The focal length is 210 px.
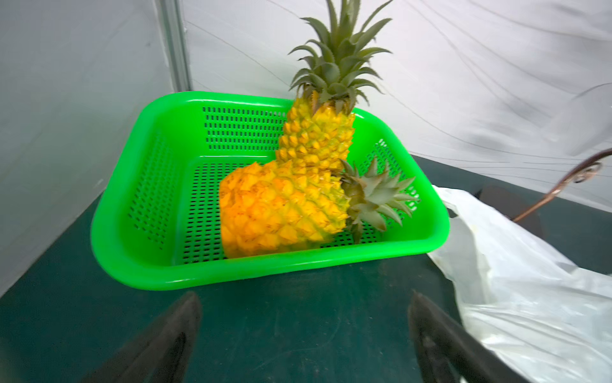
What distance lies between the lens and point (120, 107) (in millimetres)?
340

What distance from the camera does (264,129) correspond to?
37.0cm

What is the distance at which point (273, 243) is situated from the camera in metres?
0.21

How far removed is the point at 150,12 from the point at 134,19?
0.109 feet

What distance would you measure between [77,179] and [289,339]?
1.094 feet

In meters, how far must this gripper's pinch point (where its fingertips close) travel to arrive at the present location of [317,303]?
0.19

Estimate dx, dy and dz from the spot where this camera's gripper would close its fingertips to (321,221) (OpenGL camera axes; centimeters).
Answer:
(1.9, 1.4, -13.0)

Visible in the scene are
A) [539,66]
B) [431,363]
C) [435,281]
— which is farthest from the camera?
[539,66]

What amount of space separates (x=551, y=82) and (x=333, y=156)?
1.447 ft

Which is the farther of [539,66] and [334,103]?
[539,66]

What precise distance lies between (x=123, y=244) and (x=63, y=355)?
0.11m

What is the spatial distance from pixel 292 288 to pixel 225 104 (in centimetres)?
26.6

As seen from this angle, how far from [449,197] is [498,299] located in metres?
0.12

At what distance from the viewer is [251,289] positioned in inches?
10.05

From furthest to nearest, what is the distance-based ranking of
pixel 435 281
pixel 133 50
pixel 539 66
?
pixel 539 66
pixel 133 50
pixel 435 281

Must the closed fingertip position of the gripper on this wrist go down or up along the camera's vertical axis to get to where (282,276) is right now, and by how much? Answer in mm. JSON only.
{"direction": "down", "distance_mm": 58}

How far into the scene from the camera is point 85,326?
20.5 cm

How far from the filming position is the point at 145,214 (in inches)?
8.74

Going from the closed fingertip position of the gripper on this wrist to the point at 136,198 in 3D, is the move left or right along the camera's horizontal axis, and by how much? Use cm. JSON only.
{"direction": "left", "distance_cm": 16.5}

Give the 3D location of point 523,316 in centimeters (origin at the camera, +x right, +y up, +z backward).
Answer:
(23.6, -13.1, -22.8)

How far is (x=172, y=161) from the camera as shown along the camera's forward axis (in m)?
0.30

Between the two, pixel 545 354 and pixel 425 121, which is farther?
pixel 425 121

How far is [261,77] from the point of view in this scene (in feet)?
1.44

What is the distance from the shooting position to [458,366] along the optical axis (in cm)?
6.7

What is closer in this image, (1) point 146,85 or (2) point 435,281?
(2) point 435,281

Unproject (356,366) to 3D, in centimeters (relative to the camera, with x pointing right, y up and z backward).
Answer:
(5.7, -18.1, -22.9)

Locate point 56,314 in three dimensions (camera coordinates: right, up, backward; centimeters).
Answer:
(-23.7, -11.7, -20.6)
